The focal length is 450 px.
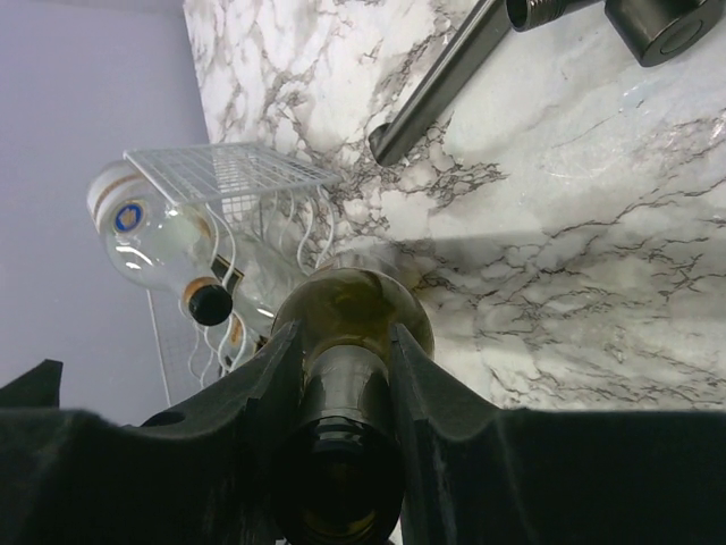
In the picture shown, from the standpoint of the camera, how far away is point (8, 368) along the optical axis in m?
0.61

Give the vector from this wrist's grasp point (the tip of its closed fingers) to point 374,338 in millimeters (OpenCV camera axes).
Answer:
(9, 3, 13)

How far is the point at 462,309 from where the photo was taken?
12.64 inches

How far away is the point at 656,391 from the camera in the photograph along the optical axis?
0.723 feet

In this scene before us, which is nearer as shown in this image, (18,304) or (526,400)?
(526,400)

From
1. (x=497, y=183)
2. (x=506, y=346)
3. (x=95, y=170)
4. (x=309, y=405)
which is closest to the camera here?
(x=309, y=405)

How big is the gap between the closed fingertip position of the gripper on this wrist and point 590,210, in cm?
15.4

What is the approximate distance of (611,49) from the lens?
203 mm

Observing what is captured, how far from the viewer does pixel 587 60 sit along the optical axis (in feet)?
0.70

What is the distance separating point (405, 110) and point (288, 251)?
11.46 inches

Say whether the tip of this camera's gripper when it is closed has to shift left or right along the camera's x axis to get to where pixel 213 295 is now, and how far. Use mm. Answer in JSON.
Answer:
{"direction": "left", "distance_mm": 98}

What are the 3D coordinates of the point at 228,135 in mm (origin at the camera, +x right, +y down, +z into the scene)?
(-195, -198, 627)

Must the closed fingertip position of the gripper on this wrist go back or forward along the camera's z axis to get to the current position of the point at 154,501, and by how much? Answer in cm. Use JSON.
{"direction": "back", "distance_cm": 9.8}

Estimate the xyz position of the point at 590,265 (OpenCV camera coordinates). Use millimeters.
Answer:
(119, -6, 235)

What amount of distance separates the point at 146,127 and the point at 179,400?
44.2 cm

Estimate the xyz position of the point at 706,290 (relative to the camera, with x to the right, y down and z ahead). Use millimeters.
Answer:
(150, 6, 194)

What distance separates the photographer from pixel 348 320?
0.554 ft

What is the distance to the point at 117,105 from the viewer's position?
2.195 feet

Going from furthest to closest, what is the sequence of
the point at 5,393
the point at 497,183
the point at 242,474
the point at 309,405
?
the point at 5,393
the point at 497,183
the point at 309,405
the point at 242,474

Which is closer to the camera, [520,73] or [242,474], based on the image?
[242,474]

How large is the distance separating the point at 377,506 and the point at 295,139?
16.87 inches

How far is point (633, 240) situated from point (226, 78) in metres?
0.55

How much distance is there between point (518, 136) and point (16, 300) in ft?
2.25

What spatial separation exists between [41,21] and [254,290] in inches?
20.80

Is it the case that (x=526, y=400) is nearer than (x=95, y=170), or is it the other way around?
(x=526, y=400)

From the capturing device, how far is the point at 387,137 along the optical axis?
0.31 metres

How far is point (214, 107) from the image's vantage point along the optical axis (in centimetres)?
65.1
